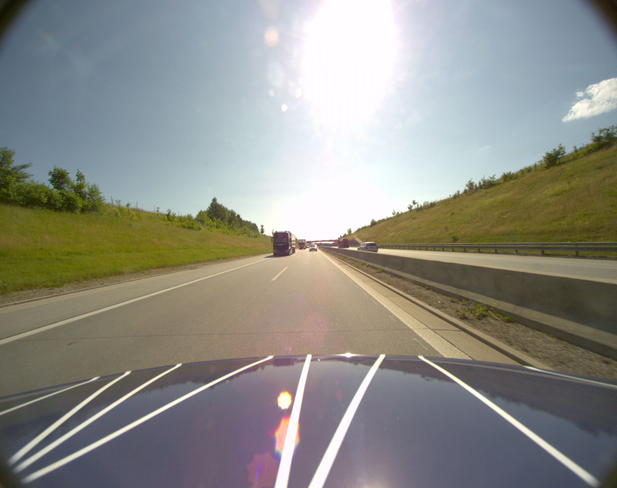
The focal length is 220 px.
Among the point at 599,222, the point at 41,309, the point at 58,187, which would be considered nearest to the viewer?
the point at 41,309

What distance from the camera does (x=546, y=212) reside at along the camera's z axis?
2234 centimetres

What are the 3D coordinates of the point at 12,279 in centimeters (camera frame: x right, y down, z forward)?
(-1173, 130, 854)

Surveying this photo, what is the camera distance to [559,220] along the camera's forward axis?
20.0 meters

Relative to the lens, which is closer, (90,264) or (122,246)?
(90,264)

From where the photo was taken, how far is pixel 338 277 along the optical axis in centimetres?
1046

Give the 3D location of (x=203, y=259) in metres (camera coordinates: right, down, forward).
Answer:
(-11.01, 1.38, 22.38)

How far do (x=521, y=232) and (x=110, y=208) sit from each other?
4302 cm

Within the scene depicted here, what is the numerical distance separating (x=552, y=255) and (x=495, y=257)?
3108 mm

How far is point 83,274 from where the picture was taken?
35.3 feet

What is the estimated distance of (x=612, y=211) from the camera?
16.8 m

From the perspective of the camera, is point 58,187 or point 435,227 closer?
point 58,187

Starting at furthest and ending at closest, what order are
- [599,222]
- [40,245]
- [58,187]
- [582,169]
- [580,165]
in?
[580,165], [582,169], [58,187], [599,222], [40,245]

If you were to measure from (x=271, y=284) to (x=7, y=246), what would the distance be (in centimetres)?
1261

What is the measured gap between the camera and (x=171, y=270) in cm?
1625

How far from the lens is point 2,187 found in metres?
16.3

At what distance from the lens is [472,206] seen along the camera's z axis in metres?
43.4

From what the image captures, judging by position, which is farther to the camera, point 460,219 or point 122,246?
point 460,219

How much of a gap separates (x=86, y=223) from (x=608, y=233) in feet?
128

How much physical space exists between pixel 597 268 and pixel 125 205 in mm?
41477

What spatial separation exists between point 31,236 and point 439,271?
20.5 metres

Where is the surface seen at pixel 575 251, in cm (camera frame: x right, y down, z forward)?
(1673, 29, 1364)

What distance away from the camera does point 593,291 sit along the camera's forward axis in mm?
5859
